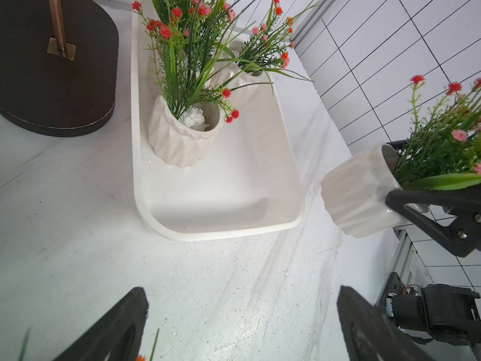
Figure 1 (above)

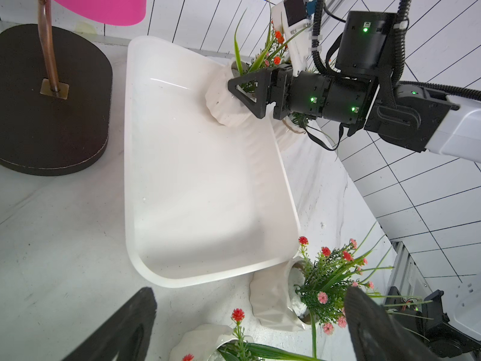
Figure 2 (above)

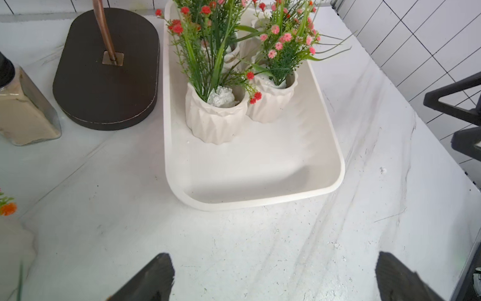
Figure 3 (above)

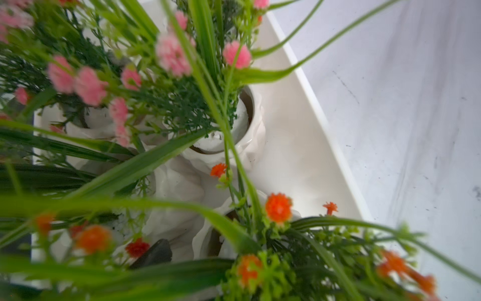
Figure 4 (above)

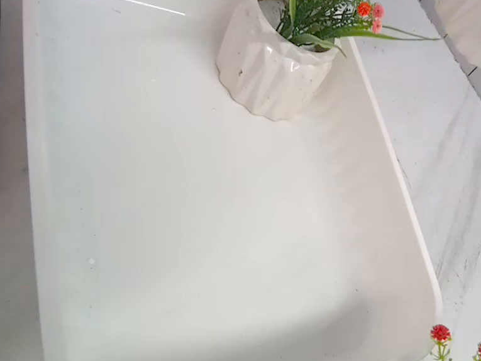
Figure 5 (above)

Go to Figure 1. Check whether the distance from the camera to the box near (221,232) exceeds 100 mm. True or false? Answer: True.
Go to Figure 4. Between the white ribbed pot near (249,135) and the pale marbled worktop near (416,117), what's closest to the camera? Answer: white ribbed pot
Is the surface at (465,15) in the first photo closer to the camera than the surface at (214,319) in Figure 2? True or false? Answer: False.
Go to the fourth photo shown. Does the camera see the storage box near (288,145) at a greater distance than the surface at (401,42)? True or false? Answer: False.
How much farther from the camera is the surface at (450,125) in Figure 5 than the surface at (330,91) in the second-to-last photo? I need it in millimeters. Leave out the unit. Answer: 326
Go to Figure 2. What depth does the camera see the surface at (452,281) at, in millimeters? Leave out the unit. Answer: 582
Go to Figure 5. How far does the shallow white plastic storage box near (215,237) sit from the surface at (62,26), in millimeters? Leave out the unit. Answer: 184
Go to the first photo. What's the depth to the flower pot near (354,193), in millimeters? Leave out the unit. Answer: 233
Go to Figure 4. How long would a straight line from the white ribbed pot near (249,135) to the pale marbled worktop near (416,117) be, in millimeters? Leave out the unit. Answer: 225
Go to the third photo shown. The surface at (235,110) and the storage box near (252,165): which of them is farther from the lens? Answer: storage box near (252,165)
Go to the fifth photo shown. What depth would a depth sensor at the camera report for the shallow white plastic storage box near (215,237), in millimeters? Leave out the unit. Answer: 341
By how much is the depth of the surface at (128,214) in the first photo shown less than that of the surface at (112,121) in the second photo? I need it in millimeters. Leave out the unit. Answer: 63
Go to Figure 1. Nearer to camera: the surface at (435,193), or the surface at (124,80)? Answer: surface at (435,193)
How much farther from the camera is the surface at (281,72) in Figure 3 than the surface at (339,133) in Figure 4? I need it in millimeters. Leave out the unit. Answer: 100
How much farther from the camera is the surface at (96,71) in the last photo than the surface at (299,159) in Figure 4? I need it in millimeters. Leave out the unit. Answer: 184
